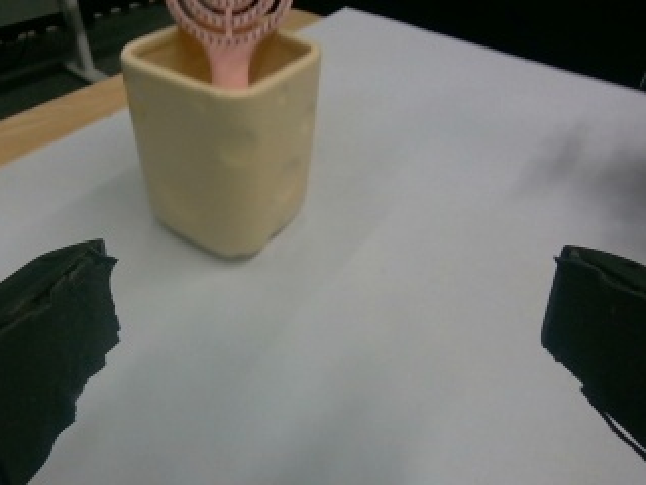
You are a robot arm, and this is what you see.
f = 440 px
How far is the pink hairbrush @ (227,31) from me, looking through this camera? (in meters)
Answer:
0.228 m
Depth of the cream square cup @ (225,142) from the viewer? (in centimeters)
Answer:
20.1 cm
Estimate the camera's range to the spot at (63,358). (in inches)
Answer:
2.7 in
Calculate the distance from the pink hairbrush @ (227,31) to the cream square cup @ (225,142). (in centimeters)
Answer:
7.1 cm
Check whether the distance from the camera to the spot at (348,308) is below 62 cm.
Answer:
yes
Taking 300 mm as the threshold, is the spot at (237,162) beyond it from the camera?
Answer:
no
